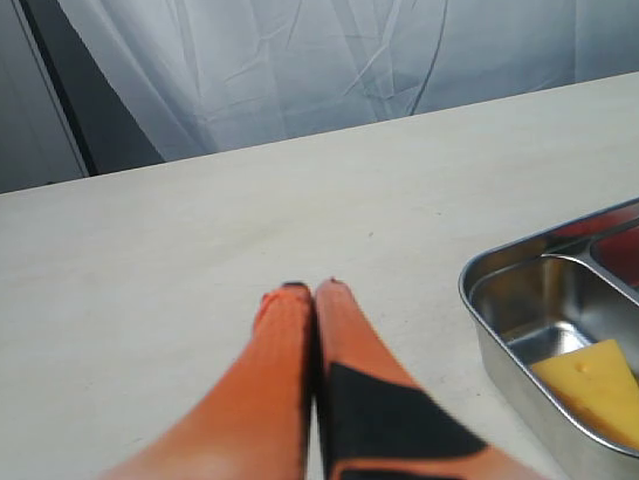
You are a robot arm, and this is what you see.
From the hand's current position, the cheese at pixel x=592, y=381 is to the right.
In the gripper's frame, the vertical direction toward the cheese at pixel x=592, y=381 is down.
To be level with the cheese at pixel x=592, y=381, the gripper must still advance 13 cm.
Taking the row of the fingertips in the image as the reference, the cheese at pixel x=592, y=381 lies below it.
